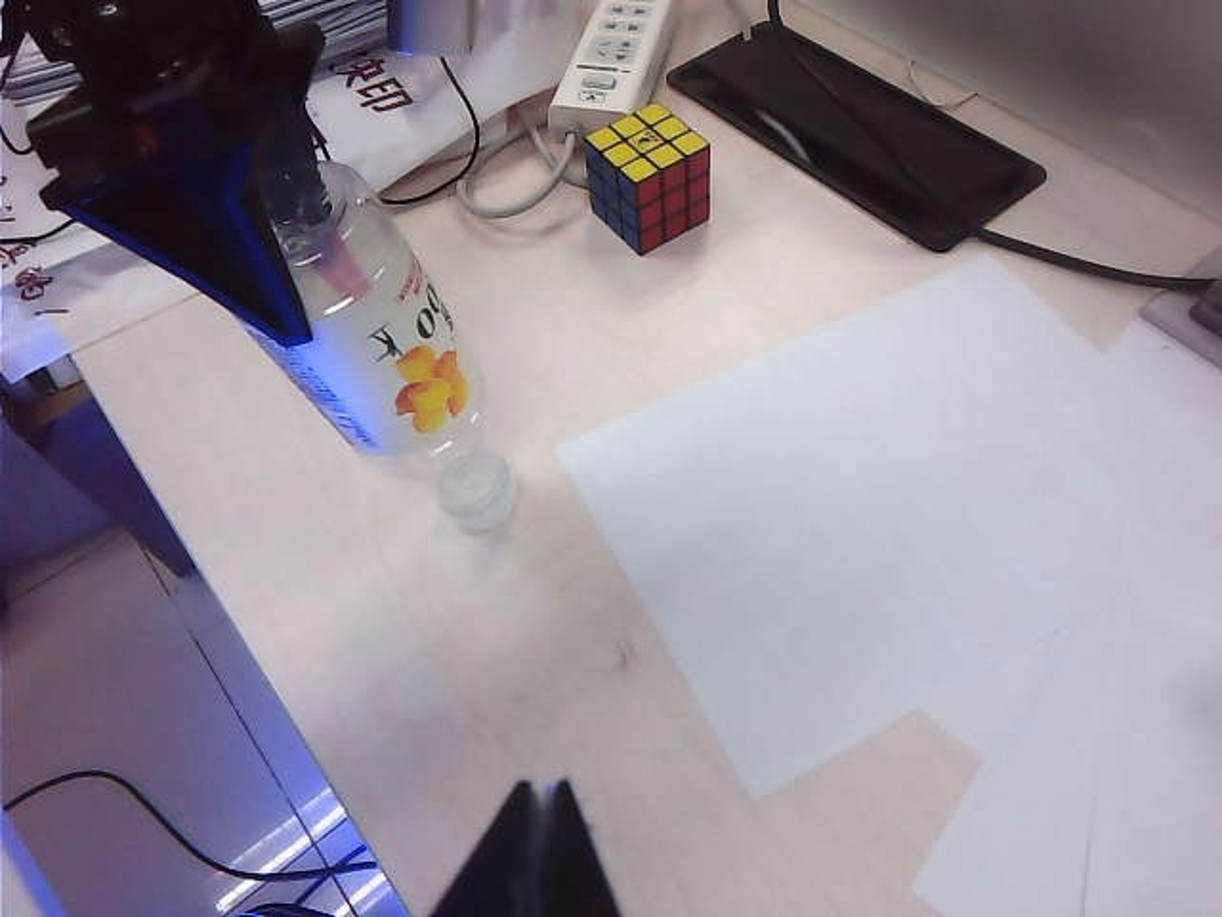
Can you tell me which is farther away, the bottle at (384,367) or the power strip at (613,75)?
The power strip is the farther one.
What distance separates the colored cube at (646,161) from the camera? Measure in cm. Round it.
Depth: 53 cm.
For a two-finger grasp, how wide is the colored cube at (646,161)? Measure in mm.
Just about 86 mm.
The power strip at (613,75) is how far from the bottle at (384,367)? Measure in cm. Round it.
Straight line: 37 cm.
